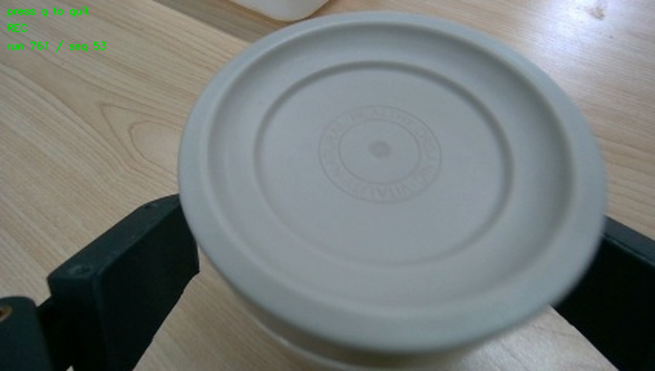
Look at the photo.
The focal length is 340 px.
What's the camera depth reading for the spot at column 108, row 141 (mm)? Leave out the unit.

180

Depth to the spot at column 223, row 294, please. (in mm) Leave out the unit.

134

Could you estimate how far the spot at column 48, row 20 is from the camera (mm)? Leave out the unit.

243

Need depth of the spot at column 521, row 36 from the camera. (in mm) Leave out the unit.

218

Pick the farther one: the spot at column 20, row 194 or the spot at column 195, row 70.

spot at column 195, row 70

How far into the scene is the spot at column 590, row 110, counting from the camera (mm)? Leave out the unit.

182

